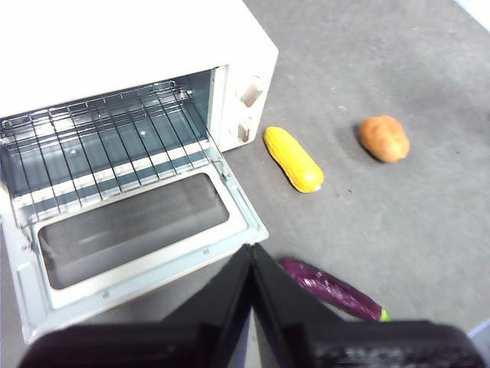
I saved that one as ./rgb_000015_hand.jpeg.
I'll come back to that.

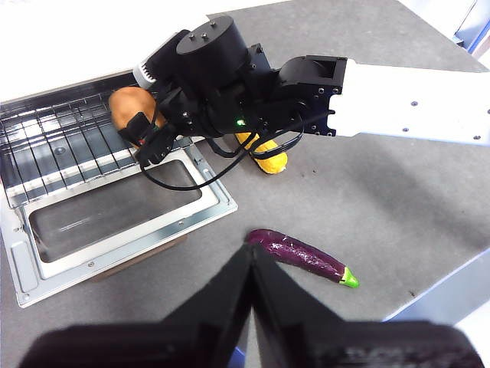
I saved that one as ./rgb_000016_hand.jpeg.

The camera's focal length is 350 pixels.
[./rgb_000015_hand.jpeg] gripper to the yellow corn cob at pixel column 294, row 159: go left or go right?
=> Right for the yellow corn cob at pixel column 294, row 159.
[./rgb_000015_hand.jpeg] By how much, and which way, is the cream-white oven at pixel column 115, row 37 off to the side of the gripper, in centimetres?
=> 14.5 centimeters to the left or so.
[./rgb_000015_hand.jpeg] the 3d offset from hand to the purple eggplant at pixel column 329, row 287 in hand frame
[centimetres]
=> You'd move 9.8 centimeters to the right, 20.6 centimeters down and 26.3 centimeters forward.
